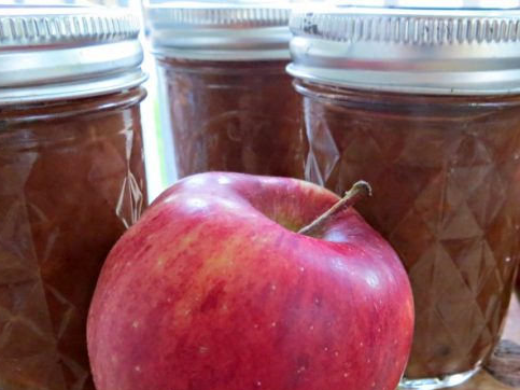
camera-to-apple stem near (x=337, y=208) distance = 22.4 cm
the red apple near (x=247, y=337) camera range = 19.8 cm
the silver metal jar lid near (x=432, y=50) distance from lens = 22.5 cm
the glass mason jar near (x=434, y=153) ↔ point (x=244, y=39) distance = 7.9 cm
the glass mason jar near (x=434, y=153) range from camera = 24.1 cm
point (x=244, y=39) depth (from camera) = 28.5 cm
